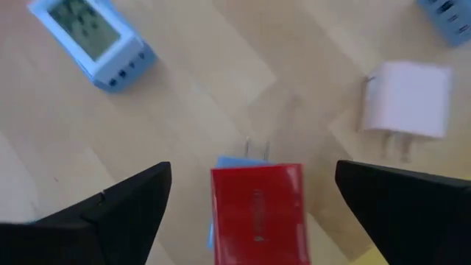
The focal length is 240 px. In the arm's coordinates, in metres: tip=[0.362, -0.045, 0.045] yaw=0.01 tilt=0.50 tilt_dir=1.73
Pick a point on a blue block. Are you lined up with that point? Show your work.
Blue block: at (449, 12)
Where the gripper would land: (257, 169)
Offset right in the picture ≈ 0.129 m
Offset up in the picture ≈ 0.104 m
Picture right, in the arm's axes = (cos(yaw), sin(yaw)) = (cos(0.01), sin(0.01)) = (1.000, 0.010)
Picture up, in the arm's axes = (-sin(yaw), cos(yaw)) = (-0.010, 1.000)
Move = offset right × picture right + offset up × picture up = 0.129 × (1.000, 0.010) + 0.104 × (-0.010, 1.000) = (0.128, 0.105) m
New position = tip + move = (0.362, -0.045) + (0.128, 0.105) = (0.490, 0.060) m
Distance to move = √(0.128² + 0.105²) = 0.166 m
Lined up (within 0.02 m)? 0.166 ≥ 0.02, so no
